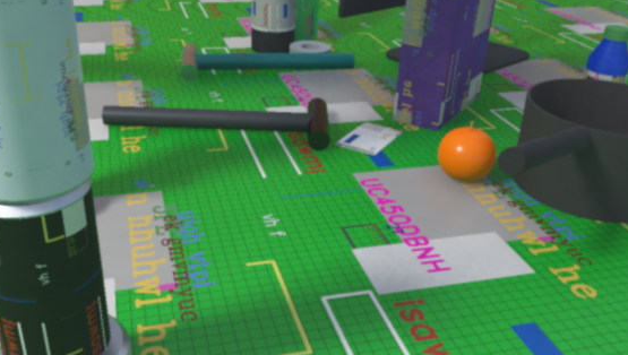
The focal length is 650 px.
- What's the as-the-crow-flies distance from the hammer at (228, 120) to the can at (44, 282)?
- approximately 47.8 centimetres
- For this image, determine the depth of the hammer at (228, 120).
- approximately 81.1 centimetres
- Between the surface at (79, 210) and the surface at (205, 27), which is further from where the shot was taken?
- the surface at (205, 27)
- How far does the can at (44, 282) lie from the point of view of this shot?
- approximately 35.3 centimetres
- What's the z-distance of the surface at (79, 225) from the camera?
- approximately 35.7 centimetres
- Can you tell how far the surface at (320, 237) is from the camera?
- approximately 61.2 centimetres
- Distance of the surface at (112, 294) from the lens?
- approximately 52.1 centimetres
